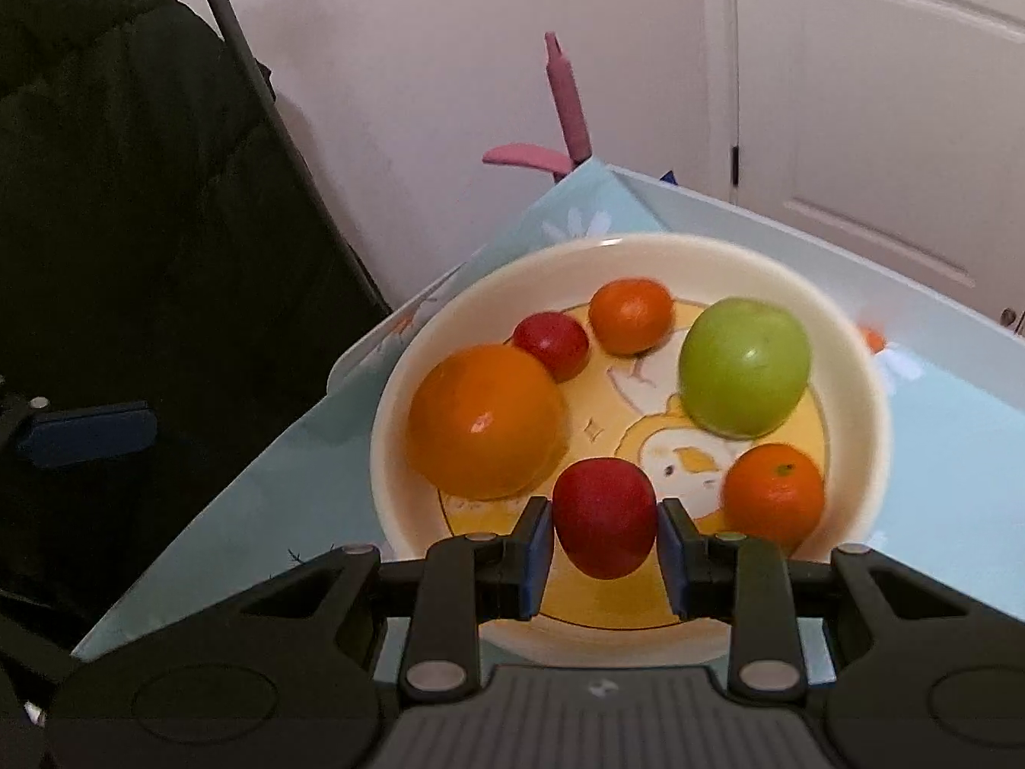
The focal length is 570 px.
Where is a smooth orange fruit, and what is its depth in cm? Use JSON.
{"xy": [488, 415], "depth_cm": 19.1}
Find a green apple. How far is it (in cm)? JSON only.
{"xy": [743, 364], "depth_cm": 20.0}
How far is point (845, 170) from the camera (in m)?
1.078
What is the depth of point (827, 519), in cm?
18.4
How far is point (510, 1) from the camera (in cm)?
68.7
